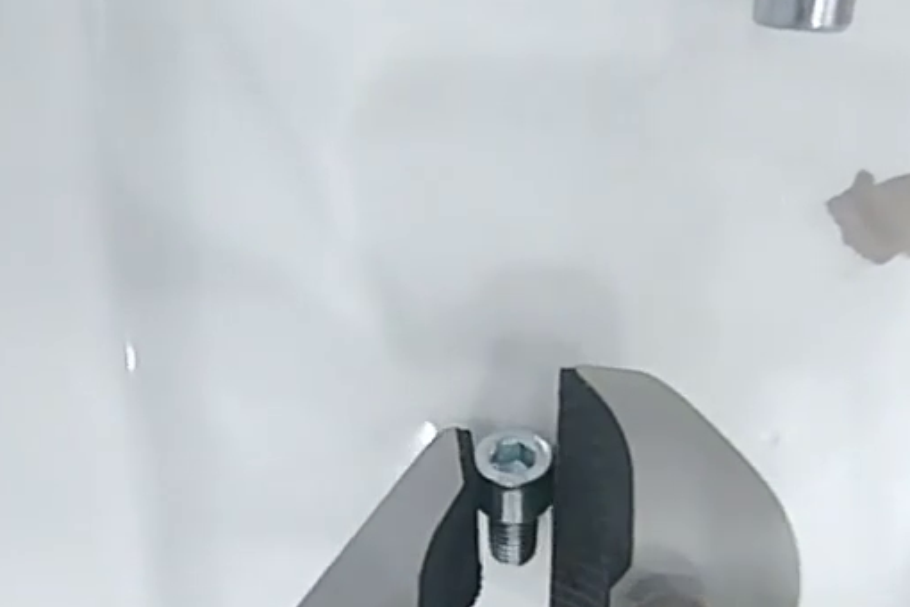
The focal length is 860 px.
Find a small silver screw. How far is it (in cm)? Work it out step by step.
Position in the image: (514, 463)
Opposite edges: (513, 429), (513, 565)
Size in the image = 565 − 429 = 136 px
Actual size ≈ 2.0 cm
Depth = focal length × actual size ÷ size in the image = 860 × 2.0 ÷ 136 = 12.6 cm
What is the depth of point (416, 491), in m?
0.112
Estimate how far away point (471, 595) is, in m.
0.109
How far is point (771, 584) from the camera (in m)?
0.094
